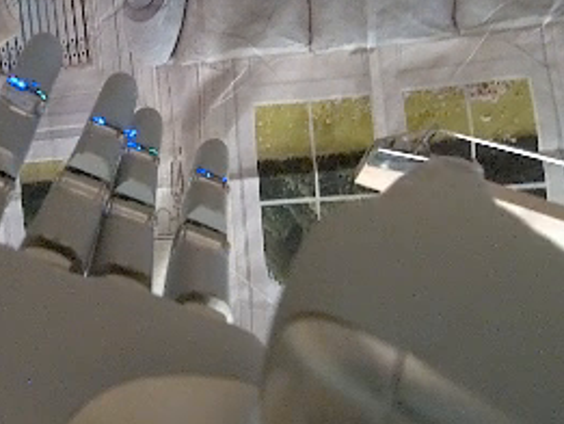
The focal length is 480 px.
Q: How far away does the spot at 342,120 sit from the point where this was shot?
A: Roughly 27.0 in.
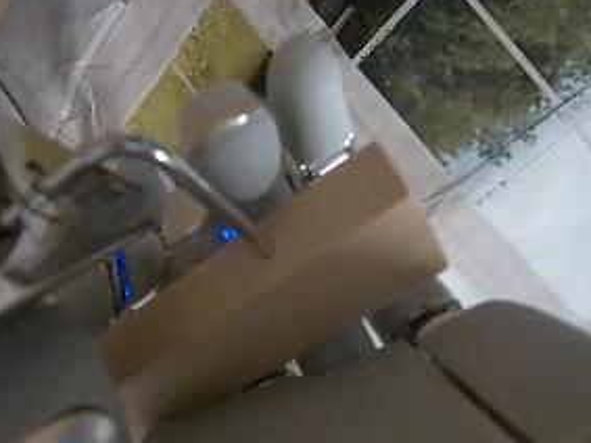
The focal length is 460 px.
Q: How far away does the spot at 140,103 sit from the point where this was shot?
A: Roughly 17.4 in.
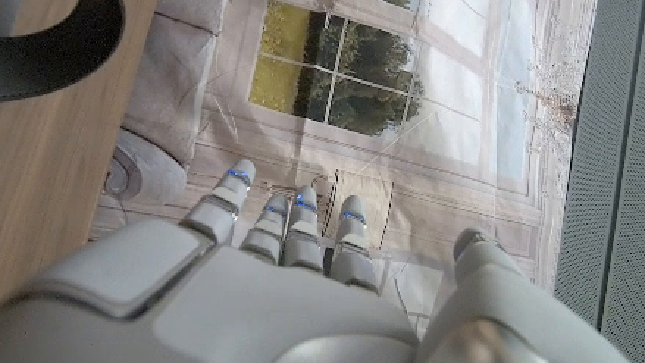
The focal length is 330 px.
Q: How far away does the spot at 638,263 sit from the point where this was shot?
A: Roughly 44.3 in.
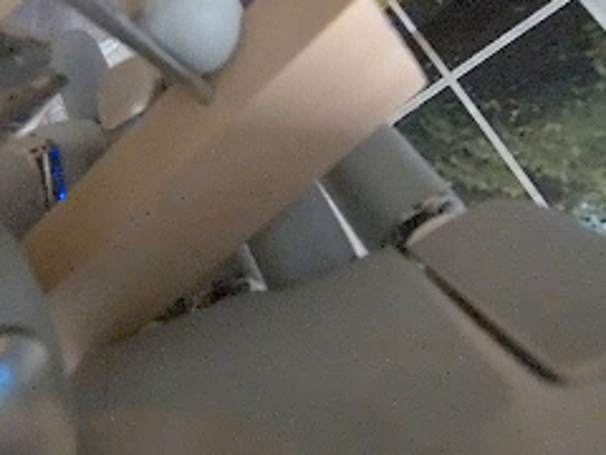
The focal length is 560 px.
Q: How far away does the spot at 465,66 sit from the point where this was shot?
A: Roughly 14.5 in.
